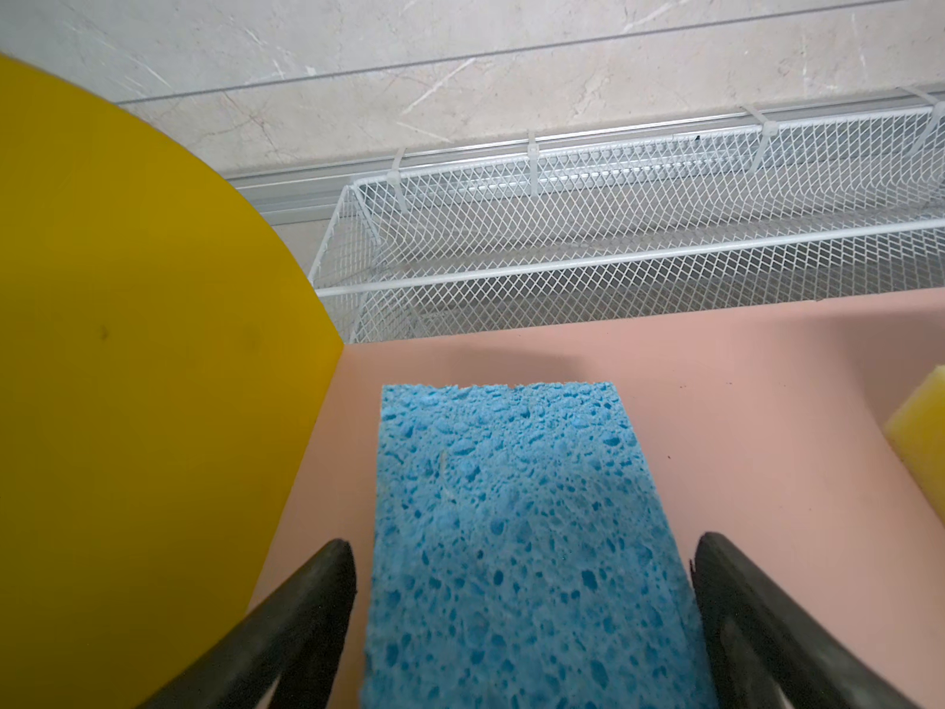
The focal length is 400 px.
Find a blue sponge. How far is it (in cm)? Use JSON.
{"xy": [532, 464], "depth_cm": 10.2}
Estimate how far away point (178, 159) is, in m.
0.105
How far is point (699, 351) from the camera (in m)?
0.154
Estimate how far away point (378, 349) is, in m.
0.172
